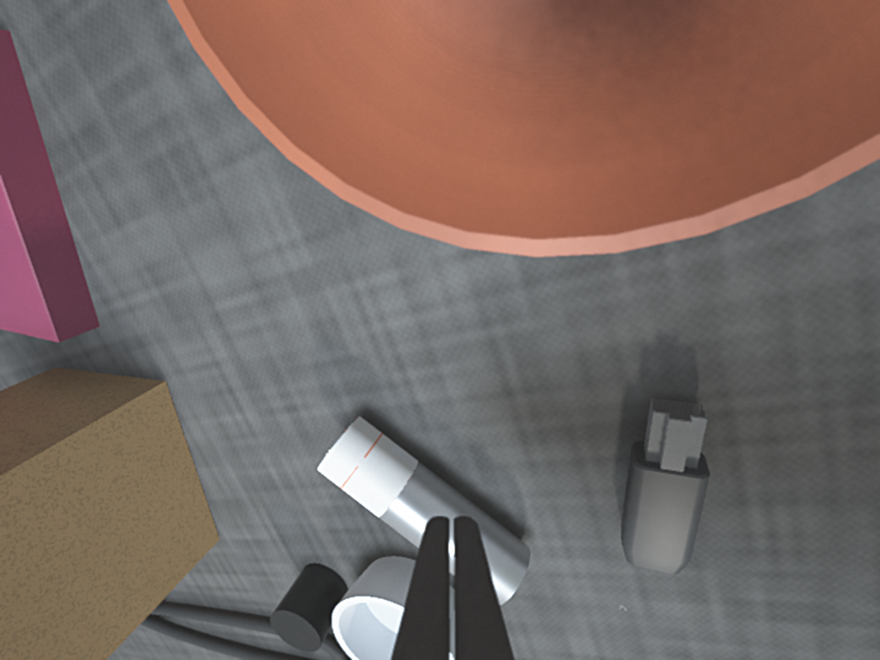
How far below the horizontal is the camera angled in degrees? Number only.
60
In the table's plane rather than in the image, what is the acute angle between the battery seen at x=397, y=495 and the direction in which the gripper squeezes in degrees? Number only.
34
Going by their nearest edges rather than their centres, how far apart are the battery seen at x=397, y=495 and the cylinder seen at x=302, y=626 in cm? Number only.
6.4
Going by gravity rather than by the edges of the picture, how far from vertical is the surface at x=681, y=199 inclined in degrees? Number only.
29
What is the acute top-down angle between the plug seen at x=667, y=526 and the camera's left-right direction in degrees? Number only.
87
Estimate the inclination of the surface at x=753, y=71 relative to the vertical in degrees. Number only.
47
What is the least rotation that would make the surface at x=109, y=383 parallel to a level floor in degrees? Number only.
90
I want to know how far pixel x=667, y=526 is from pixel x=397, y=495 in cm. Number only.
7.4
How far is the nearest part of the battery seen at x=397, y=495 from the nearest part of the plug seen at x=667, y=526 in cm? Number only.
2.8
